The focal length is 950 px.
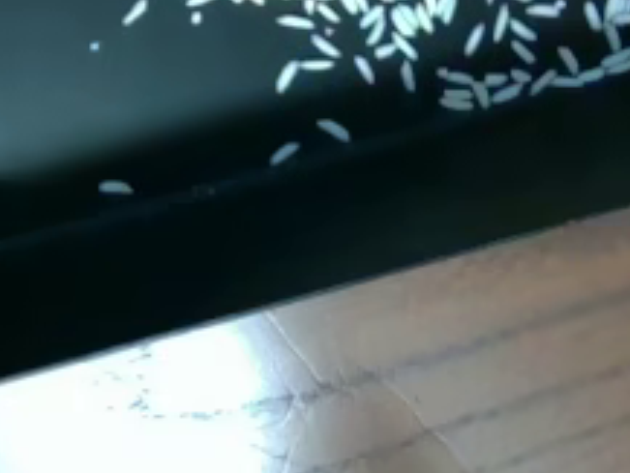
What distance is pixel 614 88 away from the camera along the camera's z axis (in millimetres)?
203

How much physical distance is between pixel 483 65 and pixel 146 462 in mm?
117

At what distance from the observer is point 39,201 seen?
0.190m

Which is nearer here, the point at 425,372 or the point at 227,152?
the point at 227,152

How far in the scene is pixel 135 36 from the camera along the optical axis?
0.182m

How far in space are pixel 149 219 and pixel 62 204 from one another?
0.018 meters

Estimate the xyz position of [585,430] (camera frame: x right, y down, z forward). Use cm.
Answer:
(6.8, 5.0, 24.1)

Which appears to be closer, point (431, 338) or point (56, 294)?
point (56, 294)

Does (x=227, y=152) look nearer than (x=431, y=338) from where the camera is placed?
Yes

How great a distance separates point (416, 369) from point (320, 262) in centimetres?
6.5

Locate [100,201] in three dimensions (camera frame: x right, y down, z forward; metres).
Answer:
(-0.044, -0.007, 0.192)

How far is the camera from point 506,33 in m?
0.195

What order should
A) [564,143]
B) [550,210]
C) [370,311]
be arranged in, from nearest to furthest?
[550,210] < [564,143] < [370,311]

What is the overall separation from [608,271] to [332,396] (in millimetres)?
71

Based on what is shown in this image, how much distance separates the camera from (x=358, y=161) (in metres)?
0.197

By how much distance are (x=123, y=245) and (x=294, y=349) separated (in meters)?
0.050

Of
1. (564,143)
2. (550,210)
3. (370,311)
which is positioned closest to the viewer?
(550,210)

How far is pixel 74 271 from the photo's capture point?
0.600 feet

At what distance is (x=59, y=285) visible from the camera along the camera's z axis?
180mm

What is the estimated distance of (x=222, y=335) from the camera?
0.211m

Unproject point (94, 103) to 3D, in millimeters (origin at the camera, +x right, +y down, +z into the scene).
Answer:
(-43, -26, 185)

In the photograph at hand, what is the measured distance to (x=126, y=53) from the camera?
7.19 inches

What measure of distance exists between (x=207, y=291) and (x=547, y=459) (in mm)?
119
